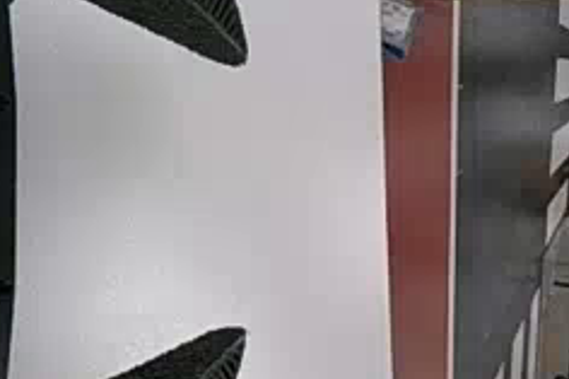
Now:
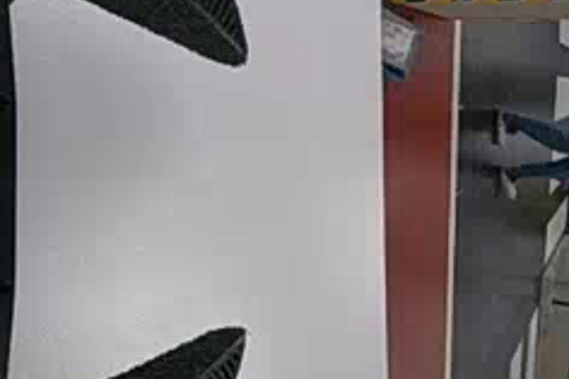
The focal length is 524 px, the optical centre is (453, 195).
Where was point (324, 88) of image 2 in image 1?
[323, 35]
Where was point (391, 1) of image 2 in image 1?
out of view
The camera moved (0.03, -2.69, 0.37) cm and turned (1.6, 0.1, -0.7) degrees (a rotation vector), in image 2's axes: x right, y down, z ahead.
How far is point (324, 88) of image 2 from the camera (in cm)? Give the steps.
Same point in image 1: (323, 35)
Lens distortion: small
With the camera's turn undone = (323, 35) rotated by (-1.6, -0.1, 0.7) degrees = (325, 49)
Parallax in y = 49 − 88 = -39 px
Pixels from centre = 49 − 195 = -146 px
Depth = (focal length × move down − pixels from centre × move ahead) / parallax = (524 × (-2.69) − (-146) × 0.37) / (-39) = (-1409.56 − (-54.02)) / (-39) = -1355.54 / (-39) = 34.8 cm
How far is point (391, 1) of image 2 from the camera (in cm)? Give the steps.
Same point in image 1: out of view, so can't triangulate
Depth by eye ≈ 210.4 cm
